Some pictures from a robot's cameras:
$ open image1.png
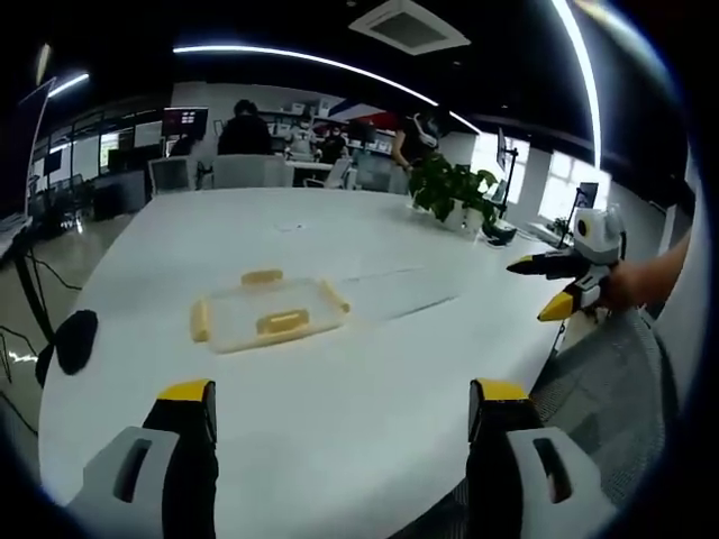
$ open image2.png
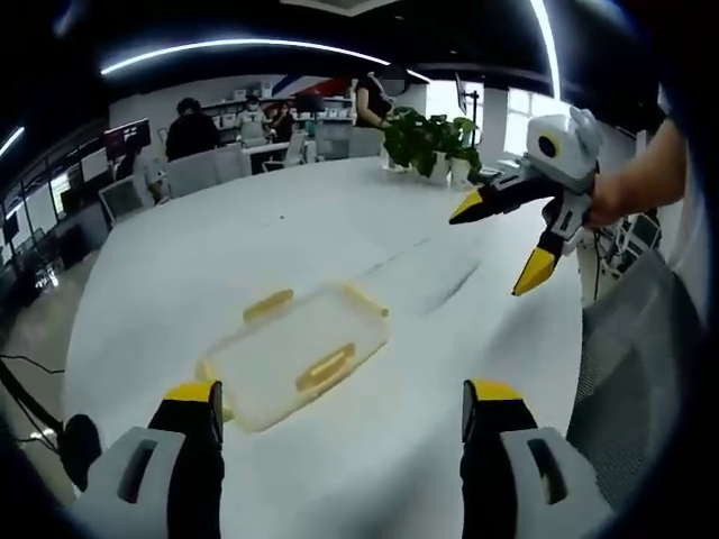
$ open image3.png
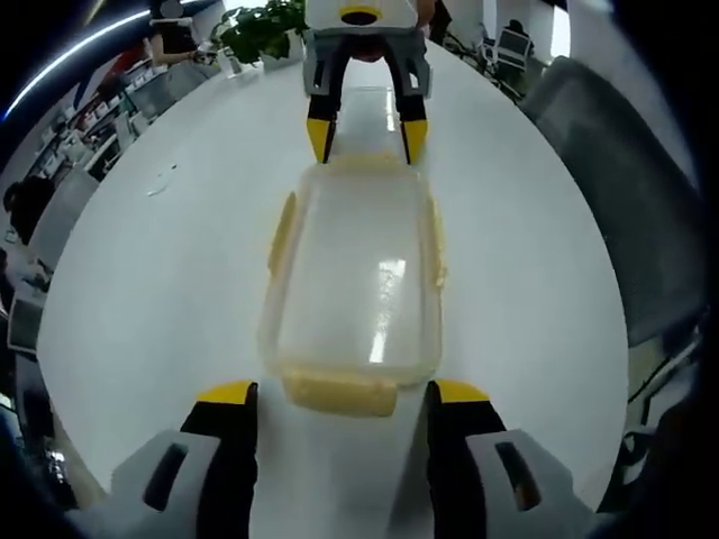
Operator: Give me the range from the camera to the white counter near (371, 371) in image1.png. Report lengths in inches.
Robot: 9.4 inches.
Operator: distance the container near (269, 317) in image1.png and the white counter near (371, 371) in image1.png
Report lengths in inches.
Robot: 4.8 inches.
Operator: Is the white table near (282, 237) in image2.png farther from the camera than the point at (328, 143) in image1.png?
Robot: No.
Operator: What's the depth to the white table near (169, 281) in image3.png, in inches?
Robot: 6.9 inches.
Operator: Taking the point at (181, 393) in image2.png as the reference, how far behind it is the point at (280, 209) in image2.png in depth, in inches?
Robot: 18.3 inches.
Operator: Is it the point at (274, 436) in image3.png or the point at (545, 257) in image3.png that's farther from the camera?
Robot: The point at (545, 257) in image3.png.
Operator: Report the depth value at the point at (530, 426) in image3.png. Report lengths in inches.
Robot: 3.8 inches.
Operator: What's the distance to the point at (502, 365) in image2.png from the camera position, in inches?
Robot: 7.7 inches.
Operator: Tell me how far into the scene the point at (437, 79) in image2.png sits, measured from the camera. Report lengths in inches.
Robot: 168.1 inches.
